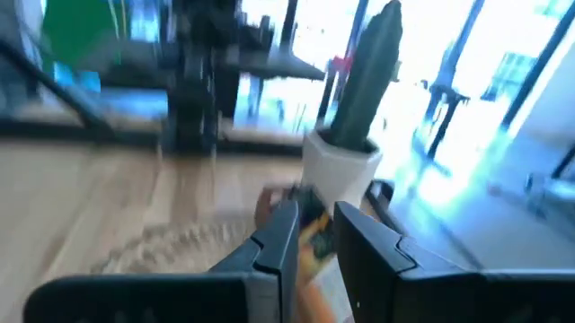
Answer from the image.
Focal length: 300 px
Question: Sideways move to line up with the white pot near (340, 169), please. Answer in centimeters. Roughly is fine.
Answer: 6 to the right

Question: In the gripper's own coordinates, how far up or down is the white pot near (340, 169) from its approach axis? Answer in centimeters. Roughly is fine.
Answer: 12 down

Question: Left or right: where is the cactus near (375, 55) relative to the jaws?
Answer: right

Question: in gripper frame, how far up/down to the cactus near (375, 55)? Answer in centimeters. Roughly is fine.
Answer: 5 up

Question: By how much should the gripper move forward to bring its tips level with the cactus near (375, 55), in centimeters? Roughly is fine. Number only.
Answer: 37

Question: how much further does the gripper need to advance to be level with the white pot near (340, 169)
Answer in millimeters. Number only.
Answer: 346

